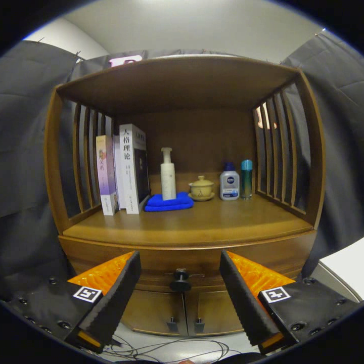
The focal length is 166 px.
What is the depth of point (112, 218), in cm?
38.5
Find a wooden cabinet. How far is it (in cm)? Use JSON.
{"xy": [185, 237], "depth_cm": 27.8}
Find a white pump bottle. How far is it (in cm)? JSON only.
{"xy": [167, 174], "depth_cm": 48.7}
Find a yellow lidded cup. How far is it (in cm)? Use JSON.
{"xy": [202, 188], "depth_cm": 49.8}
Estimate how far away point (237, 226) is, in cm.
30.8
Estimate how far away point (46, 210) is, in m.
0.66
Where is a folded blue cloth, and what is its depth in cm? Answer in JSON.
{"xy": [169, 202], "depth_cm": 44.3}
